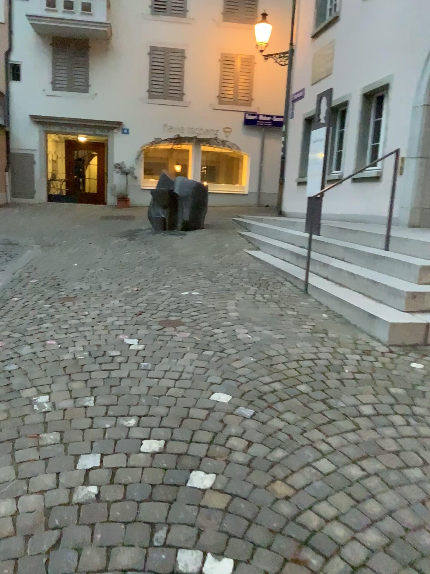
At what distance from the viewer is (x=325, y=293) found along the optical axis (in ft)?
15.3

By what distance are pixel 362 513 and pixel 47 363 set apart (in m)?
2.06

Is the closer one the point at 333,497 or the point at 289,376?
the point at 333,497

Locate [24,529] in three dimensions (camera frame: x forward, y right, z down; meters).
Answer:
(1.66, -0.66, 0.87)

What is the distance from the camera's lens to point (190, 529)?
1699mm

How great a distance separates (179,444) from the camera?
7.27 feet

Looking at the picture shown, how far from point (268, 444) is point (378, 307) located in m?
2.09

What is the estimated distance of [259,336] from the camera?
3.65 m

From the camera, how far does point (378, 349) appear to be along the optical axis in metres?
3.43

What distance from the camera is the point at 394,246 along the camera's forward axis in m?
4.71

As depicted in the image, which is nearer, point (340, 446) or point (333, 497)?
point (333, 497)

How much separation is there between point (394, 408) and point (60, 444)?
1.73 m

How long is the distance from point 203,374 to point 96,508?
1273mm

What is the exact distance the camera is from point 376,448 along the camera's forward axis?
7.29ft

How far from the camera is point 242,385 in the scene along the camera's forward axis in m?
2.82

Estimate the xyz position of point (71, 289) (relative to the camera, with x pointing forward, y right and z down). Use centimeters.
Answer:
(479, -144, 9)

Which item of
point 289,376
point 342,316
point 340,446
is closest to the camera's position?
point 340,446

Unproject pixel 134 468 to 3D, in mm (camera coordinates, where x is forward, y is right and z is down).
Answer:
(2020, -339, 798)

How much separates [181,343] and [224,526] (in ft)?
5.95

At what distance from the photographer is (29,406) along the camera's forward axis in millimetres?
2471

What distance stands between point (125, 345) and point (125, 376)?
0.51 meters

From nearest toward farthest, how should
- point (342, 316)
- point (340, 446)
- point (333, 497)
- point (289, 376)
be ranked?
point (333, 497), point (340, 446), point (289, 376), point (342, 316)
